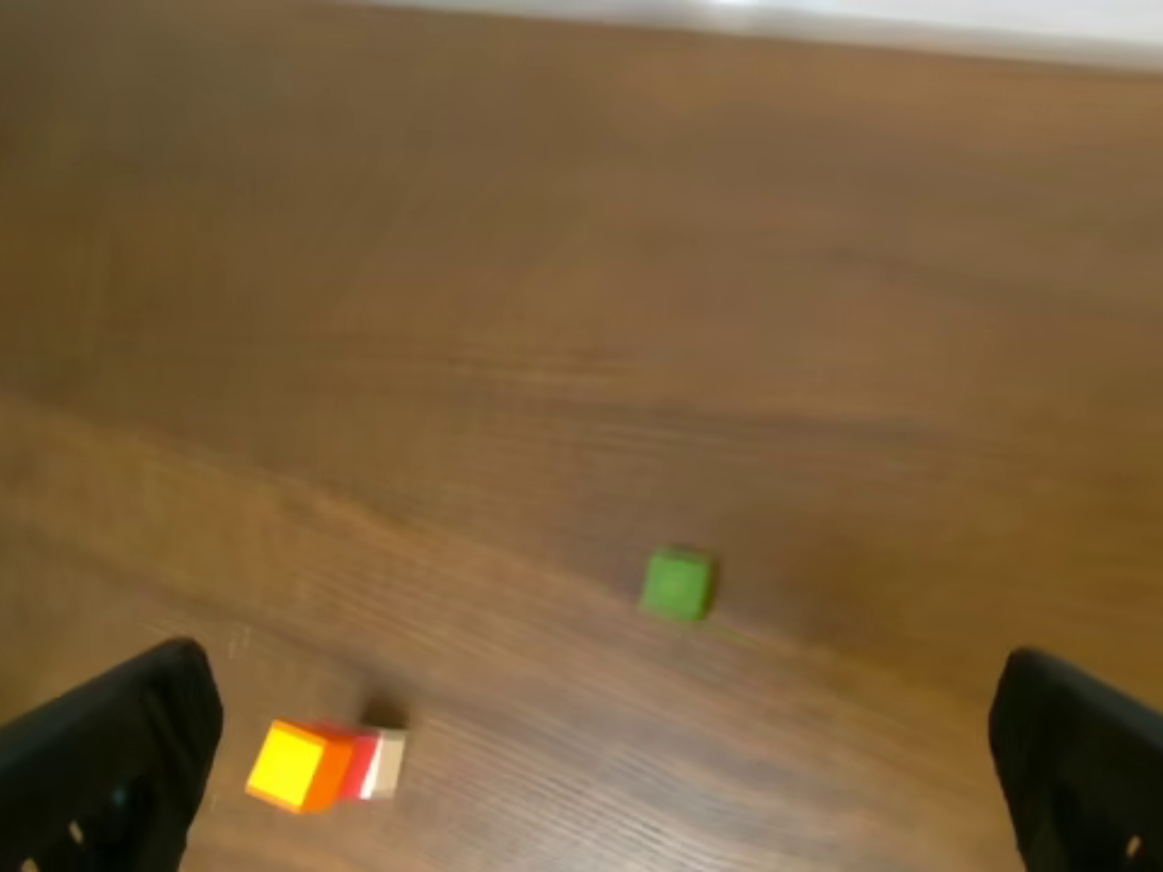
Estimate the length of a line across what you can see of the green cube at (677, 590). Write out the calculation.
Real size ≈ 3.5 cm
Edge pixels: (672, 619), (687, 545)
Size in the image = √((687 - 672)² + (619 - 545)²) = 76 px
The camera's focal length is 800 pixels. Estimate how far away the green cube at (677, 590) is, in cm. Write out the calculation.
Distance from the camera = focal length · real size / size in the image = 800 · 3.5 / 76 = 36.8 cm
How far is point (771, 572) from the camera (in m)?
0.387
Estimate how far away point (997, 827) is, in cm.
32.7
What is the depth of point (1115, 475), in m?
0.375
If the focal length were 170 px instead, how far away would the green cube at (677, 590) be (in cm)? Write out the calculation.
Distance from the camera = focal length · real size / size in the image = 170 · 3.5 / 76 = 7.8 cm
